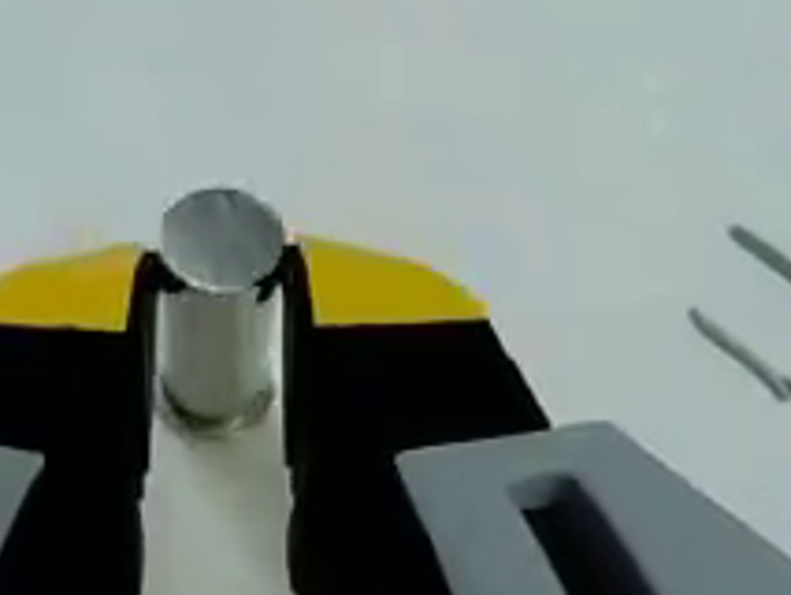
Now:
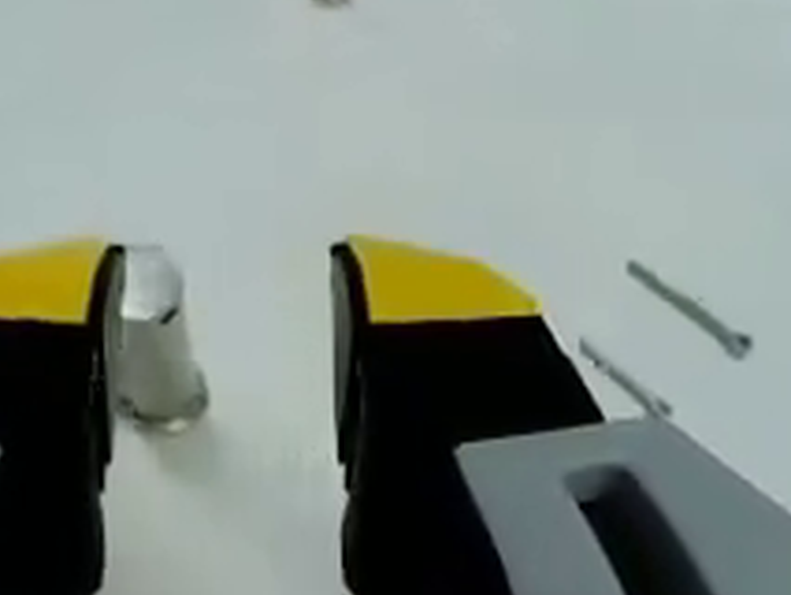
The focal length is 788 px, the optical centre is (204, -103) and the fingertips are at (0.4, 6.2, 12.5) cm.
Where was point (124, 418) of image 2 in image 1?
[166, 422]
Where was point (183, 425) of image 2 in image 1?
[242, 426]
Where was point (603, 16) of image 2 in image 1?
out of view
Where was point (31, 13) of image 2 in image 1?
out of view
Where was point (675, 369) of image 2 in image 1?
[788, 340]
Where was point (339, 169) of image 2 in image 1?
[400, 123]
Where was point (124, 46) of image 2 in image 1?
out of view
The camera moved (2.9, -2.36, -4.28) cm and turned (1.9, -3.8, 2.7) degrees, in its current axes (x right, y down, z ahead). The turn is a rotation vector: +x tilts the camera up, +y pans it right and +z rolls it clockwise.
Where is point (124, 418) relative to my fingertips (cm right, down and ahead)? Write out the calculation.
In image 1: (166, 422)
Lens distortion: too large to triangulate
Depth ≈ 17.7 cm
Right of the camera ≈ -2.1 cm
Down from the camera ≈ 13.9 cm
From the fingertips = (right, down, depth) - fingertips = (-2.1, 13.9, 17.7) - (0.4, 6.2, 12.5) = (-2.5, 7.7, 5.2) cm
Between the fingers? no
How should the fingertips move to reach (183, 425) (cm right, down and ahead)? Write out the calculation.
In image 1: (242, 426)
Lens distortion: too large to triangulate
Depth ≈ 17.5 cm
Right of the camera ≈ -0.5 cm
Down from the camera ≈ 14.0 cm
From the fingertips = (right, down, depth) - fingertips = (-0.5, 14.0, 17.5) - (0.4, 6.2, 12.5) = (-0.9, 7.8, 5.0) cm
Between the fingers? no
